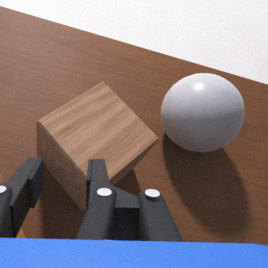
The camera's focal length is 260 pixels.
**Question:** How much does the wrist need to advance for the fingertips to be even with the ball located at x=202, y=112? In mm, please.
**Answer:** Roughly 86 millimeters.

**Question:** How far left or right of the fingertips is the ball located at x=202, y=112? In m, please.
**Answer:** Estimate: 0.089 meters to the right.

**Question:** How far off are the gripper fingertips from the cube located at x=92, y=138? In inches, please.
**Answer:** Distance is 2.1 inches.

